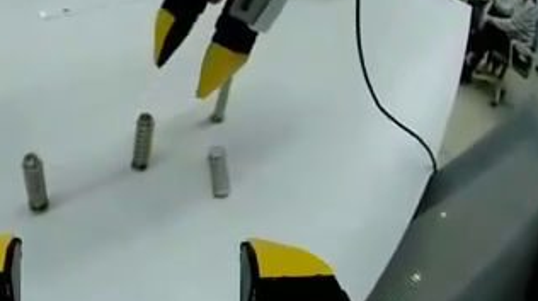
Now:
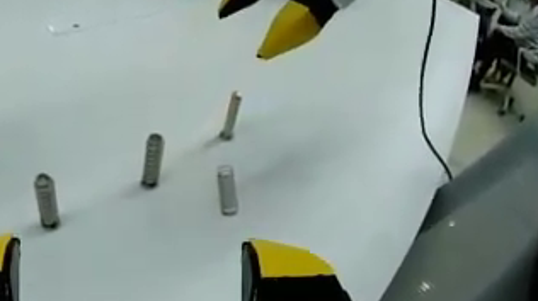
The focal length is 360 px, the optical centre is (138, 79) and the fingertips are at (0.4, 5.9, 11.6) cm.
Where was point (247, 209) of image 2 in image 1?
[239, 192]
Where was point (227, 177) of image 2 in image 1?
[218, 159]
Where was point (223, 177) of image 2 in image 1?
[215, 159]
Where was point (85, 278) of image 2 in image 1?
[77, 262]
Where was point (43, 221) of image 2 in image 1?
[31, 204]
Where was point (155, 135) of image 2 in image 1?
[145, 114]
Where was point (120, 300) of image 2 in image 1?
[112, 285]
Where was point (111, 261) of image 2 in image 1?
[102, 244]
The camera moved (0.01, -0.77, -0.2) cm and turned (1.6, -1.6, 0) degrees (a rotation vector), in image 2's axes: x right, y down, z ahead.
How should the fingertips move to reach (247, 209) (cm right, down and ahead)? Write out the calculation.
Match in image 1: (239, 192)
Lens distortion: too large to triangulate
Depth ≈ 30.1 cm
Right of the camera ≈ 9.9 cm
Down from the camera ≈ 11.8 cm
From the fingertips = (right, down, depth) − fingertips = (9.9, 11.8, 30.1) − (0.4, 5.9, 11.6) = (9.5, 5.9, 18.5) cm
Between the fingers? no
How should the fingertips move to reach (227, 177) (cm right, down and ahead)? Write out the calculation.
Match in image 1: (218, 159)
Lens distortion: small
Without the rotation = (218, 159) rotated by (-1.6, 1.6, 0) degrees = (229, 170)
Disparity in y = 170 − 177 = -7 px, too small to triangulate
Depth ≈ 32.6 cm
Right of the camera ≈ 8.4 cm
Down from the camera ≈ 9.3 cm
From the fingertips = (right, down, depth) − fingertips = (8.4, 9.3, 32.6) − (0.4, 5.9, 11.6) = (8.0, 3.4, 21.0) cm
Between the fingers? no
